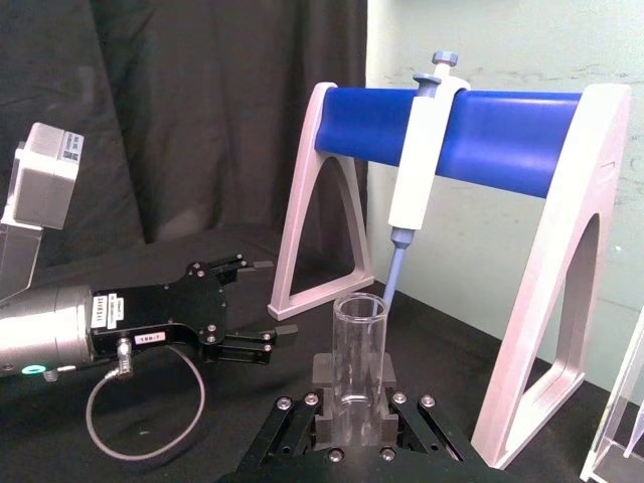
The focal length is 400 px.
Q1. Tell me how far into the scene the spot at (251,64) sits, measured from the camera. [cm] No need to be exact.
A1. roughly 71 cm

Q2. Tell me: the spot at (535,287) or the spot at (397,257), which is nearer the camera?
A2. the spot at (535,287)

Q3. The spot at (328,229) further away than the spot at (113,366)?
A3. yes

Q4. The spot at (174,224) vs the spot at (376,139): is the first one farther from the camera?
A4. yes

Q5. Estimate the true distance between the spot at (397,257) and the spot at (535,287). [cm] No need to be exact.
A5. roughly 11 cm

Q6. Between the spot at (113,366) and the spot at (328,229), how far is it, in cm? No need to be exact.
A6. roughly 58 cm

